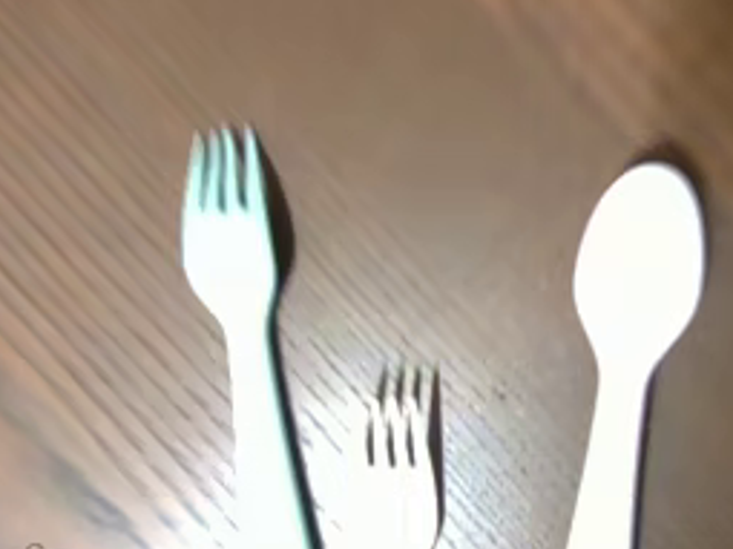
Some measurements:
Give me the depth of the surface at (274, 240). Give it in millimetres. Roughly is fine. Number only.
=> 281
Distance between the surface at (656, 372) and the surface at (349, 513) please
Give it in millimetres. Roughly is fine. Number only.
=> 100
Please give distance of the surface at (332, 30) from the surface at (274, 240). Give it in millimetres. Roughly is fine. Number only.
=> 63
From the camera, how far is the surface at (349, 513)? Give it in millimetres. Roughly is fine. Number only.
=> 281
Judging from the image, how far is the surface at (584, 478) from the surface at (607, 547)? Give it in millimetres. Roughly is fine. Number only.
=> 21
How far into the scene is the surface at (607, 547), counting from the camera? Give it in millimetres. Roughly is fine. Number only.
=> 260
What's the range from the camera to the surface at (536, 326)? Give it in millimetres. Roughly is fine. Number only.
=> 264
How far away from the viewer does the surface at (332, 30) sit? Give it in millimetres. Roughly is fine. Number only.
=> 271
